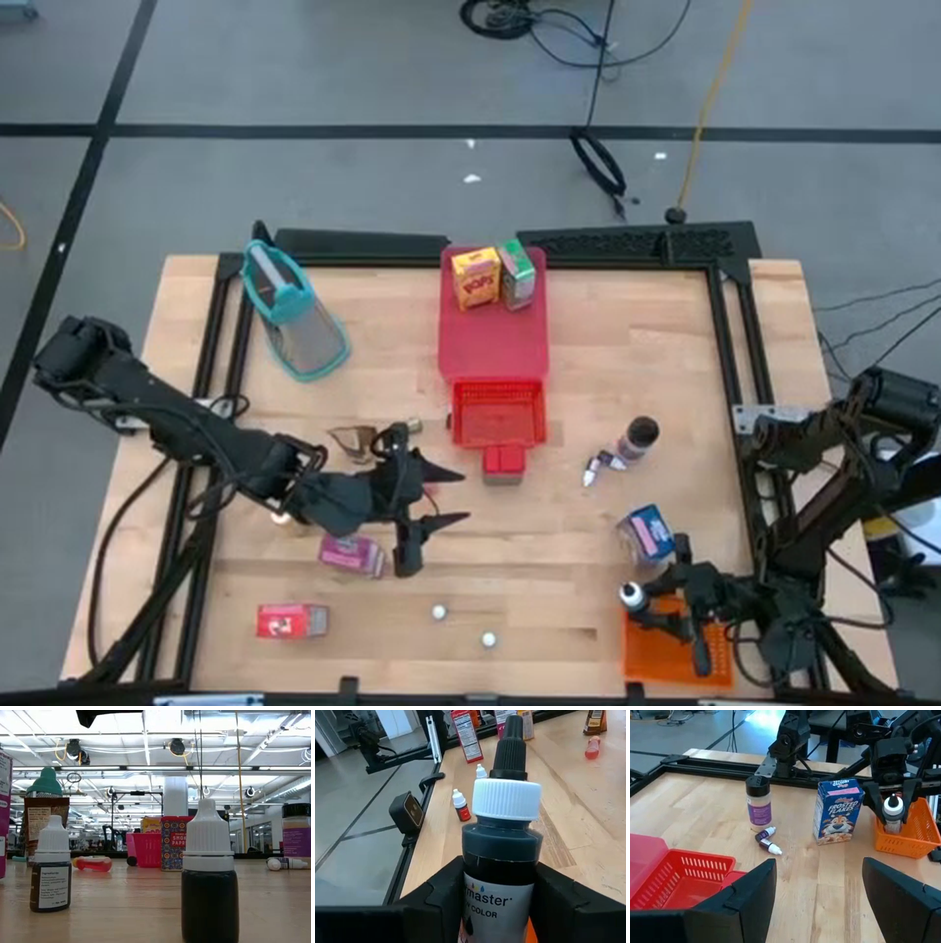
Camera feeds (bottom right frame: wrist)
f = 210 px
tool tip to the red basket tray at (674, 879) along axis (centimetres):
19.0
the red basket tray at (674, 879) L/R:
left
EE vertical move in image to aim at the red basket tray at (674, 879):
down
